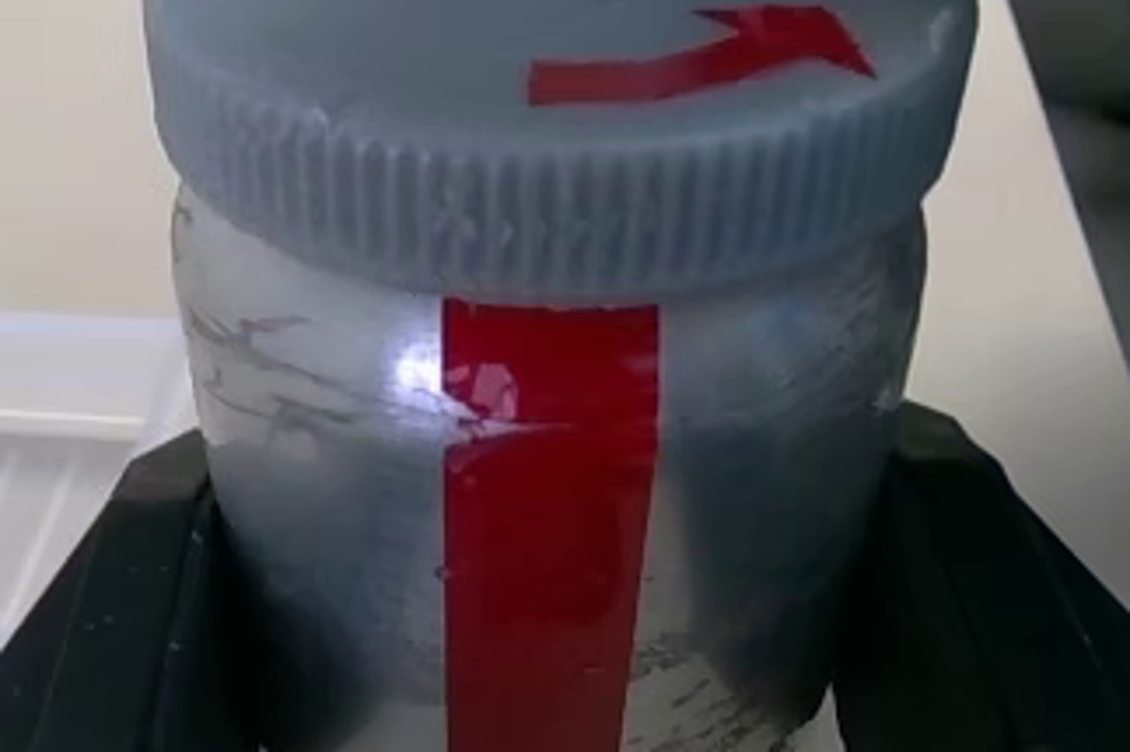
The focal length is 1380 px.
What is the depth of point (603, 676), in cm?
8.9
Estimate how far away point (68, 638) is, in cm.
8.8
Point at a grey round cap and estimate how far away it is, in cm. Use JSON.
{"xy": [365, 19], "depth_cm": 7.8}
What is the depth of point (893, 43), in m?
0.075
